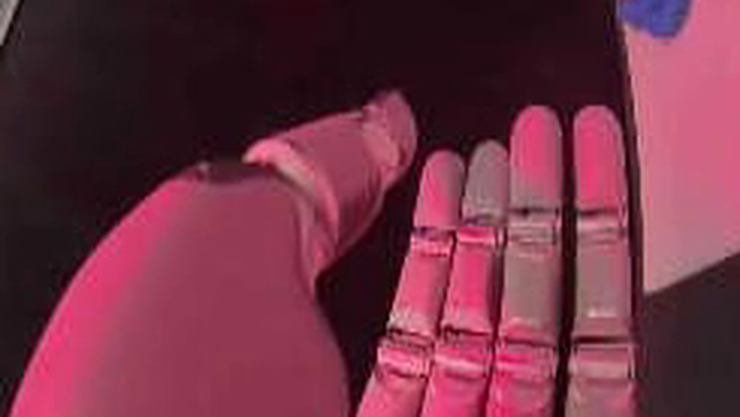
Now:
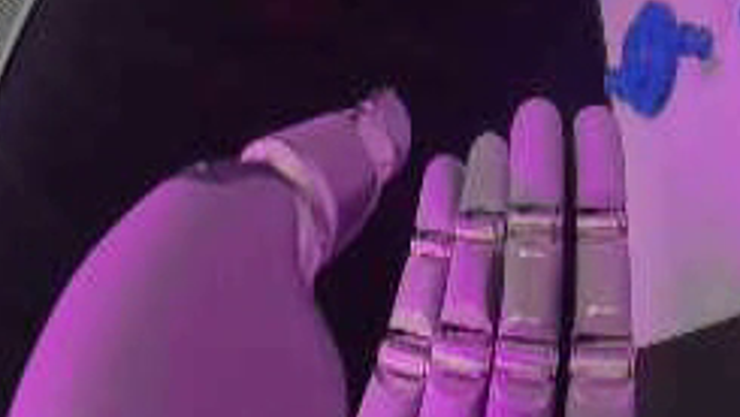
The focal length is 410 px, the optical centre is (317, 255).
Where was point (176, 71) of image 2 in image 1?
[170, 47]
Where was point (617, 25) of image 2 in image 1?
out of view
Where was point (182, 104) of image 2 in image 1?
[177, 80]
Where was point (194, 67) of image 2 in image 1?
[188, 42]
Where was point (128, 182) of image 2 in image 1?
[126, 164]
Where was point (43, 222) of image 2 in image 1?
[43, 212]
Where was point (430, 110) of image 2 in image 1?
[431, 66]
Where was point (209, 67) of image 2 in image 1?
[203, 41]
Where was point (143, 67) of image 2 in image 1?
[136, 47]
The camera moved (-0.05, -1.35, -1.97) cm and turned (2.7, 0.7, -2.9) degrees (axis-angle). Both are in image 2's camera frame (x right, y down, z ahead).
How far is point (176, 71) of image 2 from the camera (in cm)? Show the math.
Match in image 1: (170, 47)
Lens distortion: too large to triangulate
Depth ≈ 95.0 cm
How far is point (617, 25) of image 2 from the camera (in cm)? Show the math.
Match in image 1: out of view, so can't triangulate
Depth ≈ 26.2 cm
